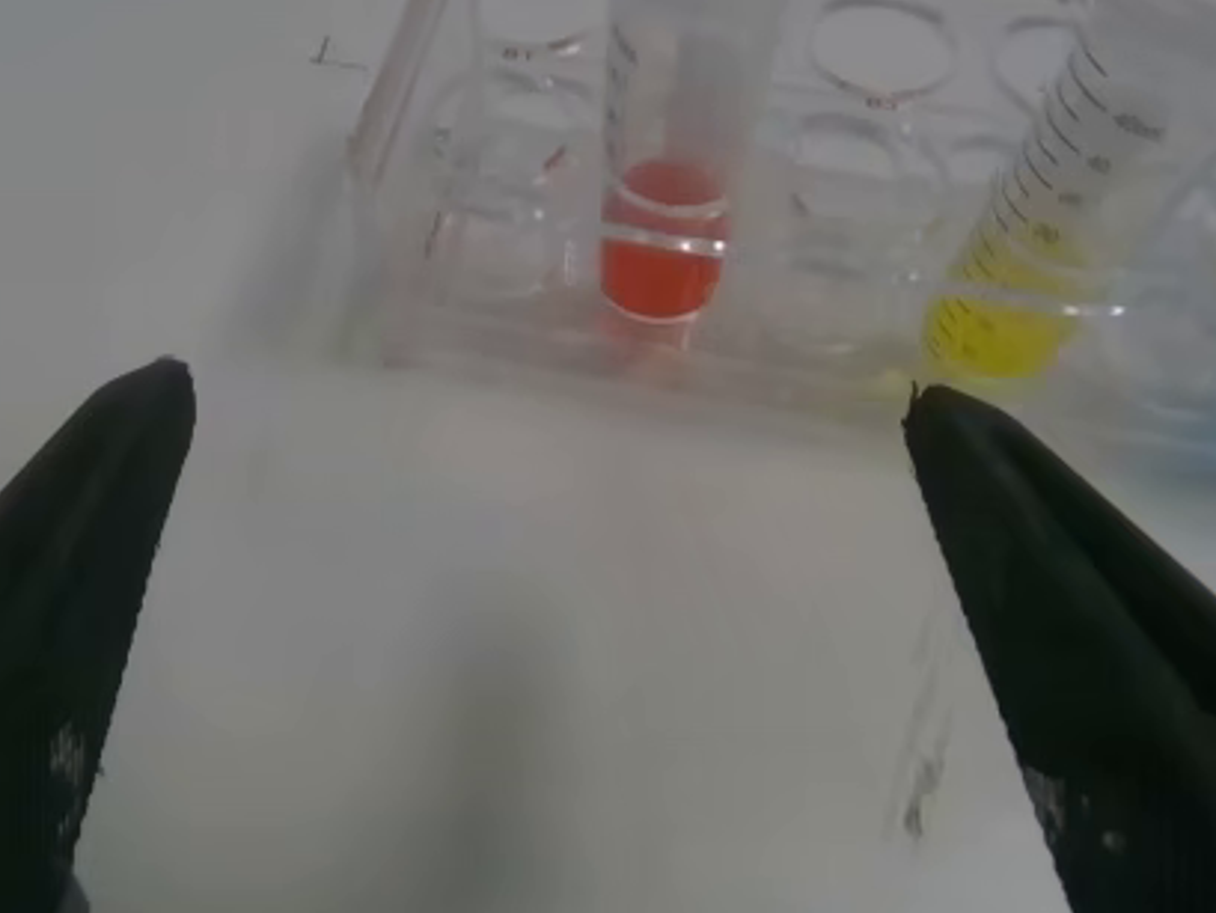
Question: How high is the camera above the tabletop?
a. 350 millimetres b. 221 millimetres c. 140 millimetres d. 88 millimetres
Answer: b

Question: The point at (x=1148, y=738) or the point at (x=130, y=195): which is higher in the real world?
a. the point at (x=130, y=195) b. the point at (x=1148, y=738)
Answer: b

